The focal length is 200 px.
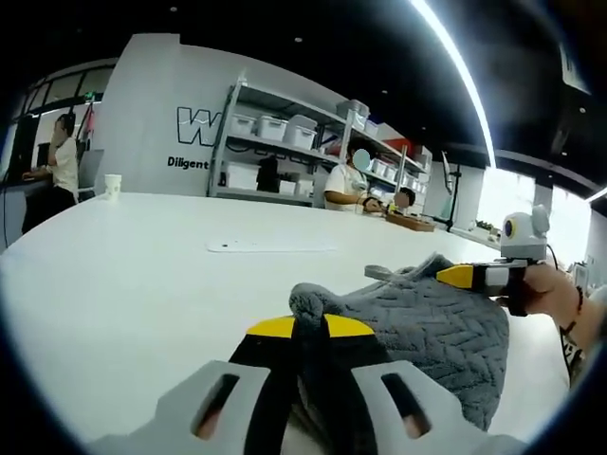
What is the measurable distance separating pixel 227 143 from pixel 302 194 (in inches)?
45.94

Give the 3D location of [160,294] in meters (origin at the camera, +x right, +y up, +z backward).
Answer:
(-0.151, -0.068, -0.158)

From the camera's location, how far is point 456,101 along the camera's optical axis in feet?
6.719

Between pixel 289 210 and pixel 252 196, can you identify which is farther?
pixel 252 196

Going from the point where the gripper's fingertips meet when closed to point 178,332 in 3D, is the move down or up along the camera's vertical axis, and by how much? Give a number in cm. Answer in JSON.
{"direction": "down", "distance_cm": 3.5}

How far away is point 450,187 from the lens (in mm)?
1651

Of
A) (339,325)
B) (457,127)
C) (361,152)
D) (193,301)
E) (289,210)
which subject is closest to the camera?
(339,325)

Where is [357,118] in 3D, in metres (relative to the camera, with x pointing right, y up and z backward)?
(0.689, 1.516, -2.442)

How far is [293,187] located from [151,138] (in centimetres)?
191.3

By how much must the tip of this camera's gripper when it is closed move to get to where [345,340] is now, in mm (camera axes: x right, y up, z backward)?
(20, 0, 46)

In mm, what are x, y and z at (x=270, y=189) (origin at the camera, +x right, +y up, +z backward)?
(-442, 470, -2367)

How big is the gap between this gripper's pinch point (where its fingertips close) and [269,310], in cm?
8.1

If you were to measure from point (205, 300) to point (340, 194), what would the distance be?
4.540 feet

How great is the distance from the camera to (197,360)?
0.104 meters

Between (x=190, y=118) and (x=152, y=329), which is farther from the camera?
(x=190, y=118)

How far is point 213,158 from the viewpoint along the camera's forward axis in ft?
7.015

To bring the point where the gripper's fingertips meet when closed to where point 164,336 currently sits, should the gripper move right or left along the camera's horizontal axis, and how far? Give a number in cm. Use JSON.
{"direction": "left", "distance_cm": 11.1}

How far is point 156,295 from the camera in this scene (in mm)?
154

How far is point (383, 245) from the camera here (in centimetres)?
56.5

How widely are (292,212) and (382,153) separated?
315.4 centimetres

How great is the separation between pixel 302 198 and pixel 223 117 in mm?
1432

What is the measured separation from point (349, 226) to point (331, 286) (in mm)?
510

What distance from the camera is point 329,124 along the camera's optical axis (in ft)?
8.545

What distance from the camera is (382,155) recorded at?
346.2 cm

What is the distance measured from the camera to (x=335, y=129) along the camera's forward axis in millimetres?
2736

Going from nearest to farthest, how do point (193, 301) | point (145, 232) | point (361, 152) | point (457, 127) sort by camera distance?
point (193, 301), point (145, 232), point (361, 152), point (457, 127)

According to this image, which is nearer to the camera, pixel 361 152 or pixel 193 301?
pixel 193 301
